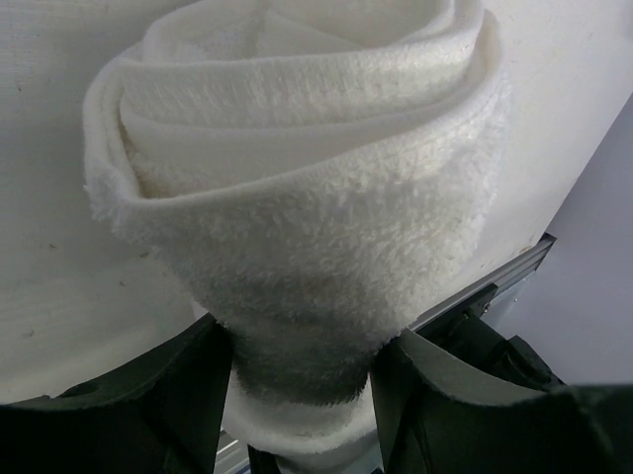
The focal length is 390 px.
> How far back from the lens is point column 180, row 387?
It's 0.085 m away.
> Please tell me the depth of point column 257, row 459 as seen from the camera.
Somewhere near 0.188 m.
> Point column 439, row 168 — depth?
0.078 m.
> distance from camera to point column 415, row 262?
Somewhere near 0.086 m.
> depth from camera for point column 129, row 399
Somewhere near 0.063 m.
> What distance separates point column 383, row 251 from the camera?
Point column 383, row 251 sits about 0.081 m away.
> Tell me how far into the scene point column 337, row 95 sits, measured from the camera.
Roughly 0.076 m from the viewpoint.
